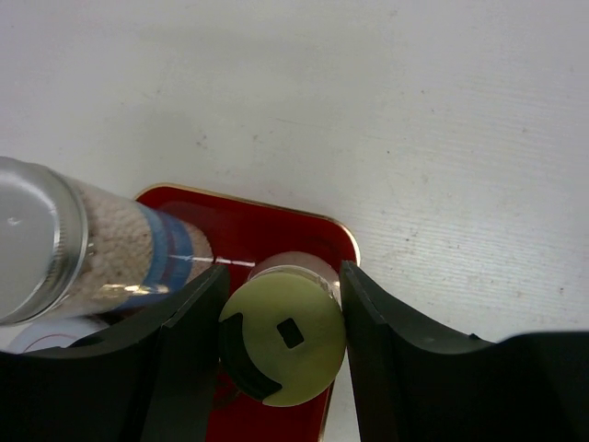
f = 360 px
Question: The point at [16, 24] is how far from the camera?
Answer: 320 mm.

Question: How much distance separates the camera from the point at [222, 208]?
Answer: 258 mm.

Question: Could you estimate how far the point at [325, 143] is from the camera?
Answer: 269 mm.

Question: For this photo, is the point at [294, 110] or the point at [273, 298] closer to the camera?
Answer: The point at [273, 298].

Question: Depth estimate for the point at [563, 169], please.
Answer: 248 mm.

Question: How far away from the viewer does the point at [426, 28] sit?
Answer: 276 mm.

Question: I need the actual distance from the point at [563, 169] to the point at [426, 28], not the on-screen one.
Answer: 145 mm.

